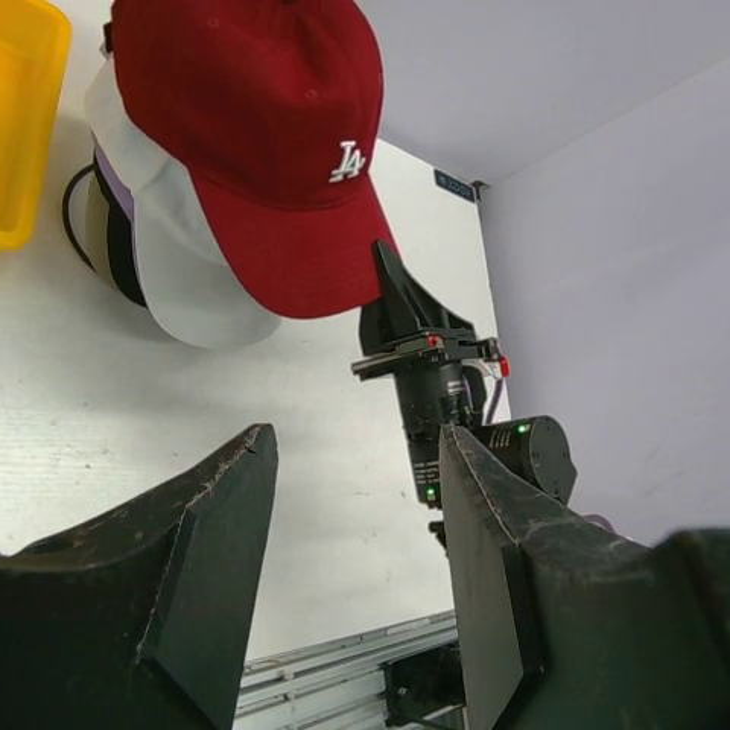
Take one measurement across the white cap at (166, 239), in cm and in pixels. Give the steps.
Physical size ≈ 21.6 cm
Endpoints: (85, 110), (235, 347)
Size in the image = √((235 - 85)² + (347 - 110)²) = 280 px
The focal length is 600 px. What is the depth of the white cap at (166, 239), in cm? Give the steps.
Depth = focal length · physical size / size in the image = 600 · 21.6 / 280 = 46.3 cm
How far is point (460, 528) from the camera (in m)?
0.110
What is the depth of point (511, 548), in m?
0.073
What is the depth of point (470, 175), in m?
1.094
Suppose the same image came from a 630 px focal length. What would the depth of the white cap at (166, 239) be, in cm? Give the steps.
Depth = focal length · physical size / size in the image = 630 · 21.6 / 280 = 48.6 cm
